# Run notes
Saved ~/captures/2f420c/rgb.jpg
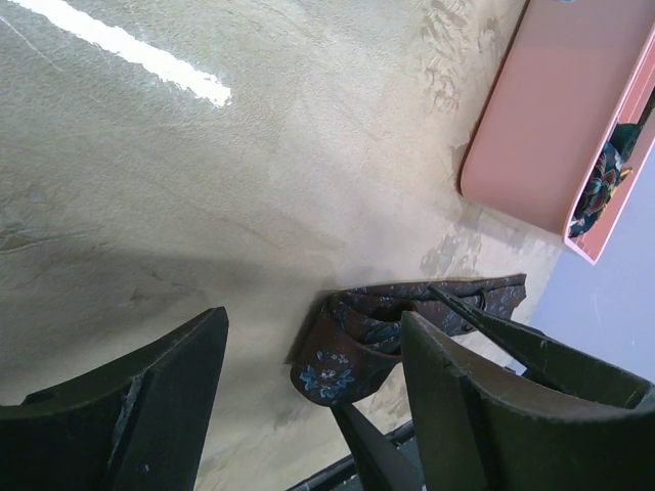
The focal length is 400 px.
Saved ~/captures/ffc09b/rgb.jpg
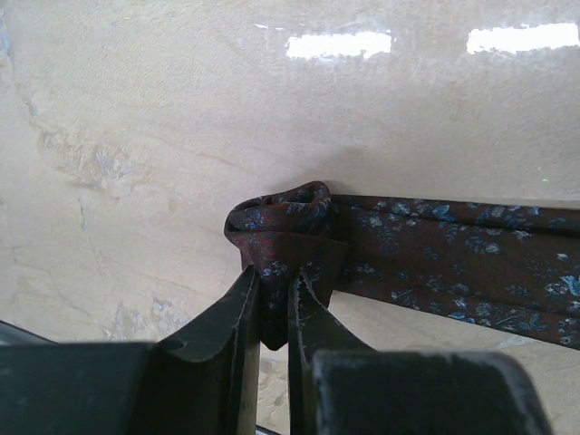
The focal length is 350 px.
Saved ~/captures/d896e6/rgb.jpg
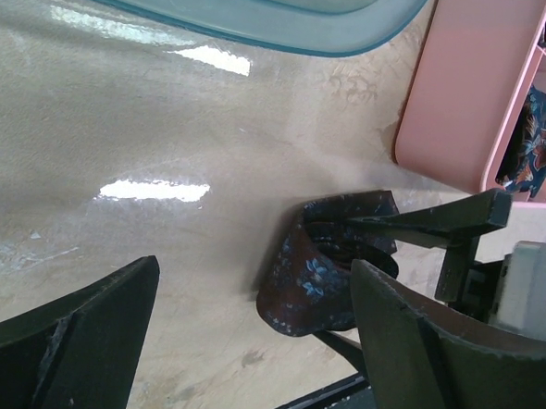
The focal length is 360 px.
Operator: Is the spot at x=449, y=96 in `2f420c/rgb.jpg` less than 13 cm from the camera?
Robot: No
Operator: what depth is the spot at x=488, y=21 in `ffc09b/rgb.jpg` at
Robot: 12.8 cm
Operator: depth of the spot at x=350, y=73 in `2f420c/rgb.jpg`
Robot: 18.0 cm
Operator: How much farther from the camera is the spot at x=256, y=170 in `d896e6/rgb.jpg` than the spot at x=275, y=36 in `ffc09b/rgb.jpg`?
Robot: 7.1 cm
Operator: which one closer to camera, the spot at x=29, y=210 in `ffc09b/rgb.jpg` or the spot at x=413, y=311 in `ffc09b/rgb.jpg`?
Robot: The spot at x=413, y=311 in `ffc09b/rgb.jpg`
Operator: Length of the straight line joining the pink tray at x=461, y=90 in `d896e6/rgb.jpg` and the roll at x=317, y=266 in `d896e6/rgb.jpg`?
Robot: 16.3 cm
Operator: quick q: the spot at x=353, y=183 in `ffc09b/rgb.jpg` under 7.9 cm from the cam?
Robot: No
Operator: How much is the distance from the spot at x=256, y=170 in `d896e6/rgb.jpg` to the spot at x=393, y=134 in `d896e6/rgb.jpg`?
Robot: 13.9 cm
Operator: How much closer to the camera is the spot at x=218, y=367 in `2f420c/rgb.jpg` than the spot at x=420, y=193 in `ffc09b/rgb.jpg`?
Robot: 2.1 cm
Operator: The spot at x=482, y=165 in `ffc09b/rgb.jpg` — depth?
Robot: 14.3 cm
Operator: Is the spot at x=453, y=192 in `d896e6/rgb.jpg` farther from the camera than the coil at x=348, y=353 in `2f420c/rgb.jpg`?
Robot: Yes
